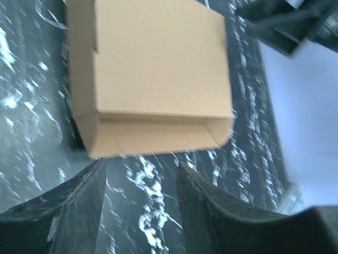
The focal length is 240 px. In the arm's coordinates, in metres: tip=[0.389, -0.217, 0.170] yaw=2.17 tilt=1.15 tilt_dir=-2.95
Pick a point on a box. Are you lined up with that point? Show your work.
Box: pixel (147, 75)
Spot straight below the gripper: (51, 166)
Offset right in the picture ≈ 0.086 m
Offset up in the picture ≈ 0.110 m
Picture right, in the arm's axes = (cos(yaw), sin(yaw)) = (cos(2.17), sin(2.17)) = (-0.564, 0.826)
Picture up, in the arm's axes = (-sin(yaw), cos(yaw)) = (-0.826, -0.564)
Move = offset right * picture right + offset up * picture up = 0.086 * (-0.564, 0.826) + 0.110 * (-0.826, -0.564) = (-0.139, 0.009) m
New position = tip + move = (0.389, -0.217) + (-0.139, 0.009) = (0.250, -0.208) m
Length of the move = sqrt((-0.139)^2 + 0.009^2) = 0.139 m
Lined up (within 0.02 m)? 0.139 >= 0.02, so no
